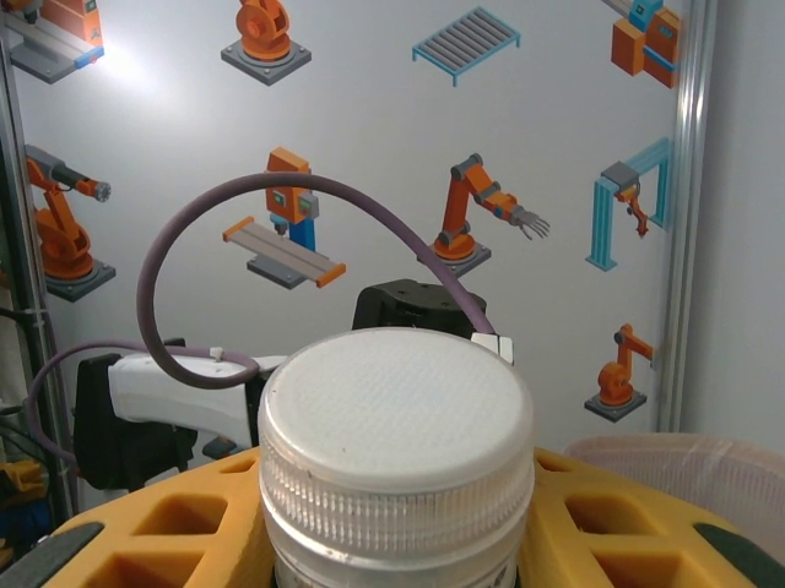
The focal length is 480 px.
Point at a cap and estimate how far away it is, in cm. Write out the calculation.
Location: (399, 418)
Edge pixels: (260, 458), (532, 458)
Size in pixels = 532 - 260 = 272 px
Real size ≈ 3.6 cm
Distance = focal length · real size / size in pixels = 480 · 3.6 / 272 = 6.4 cm
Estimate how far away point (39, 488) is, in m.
0.66
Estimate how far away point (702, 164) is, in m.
0.81
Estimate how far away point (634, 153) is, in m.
0.81
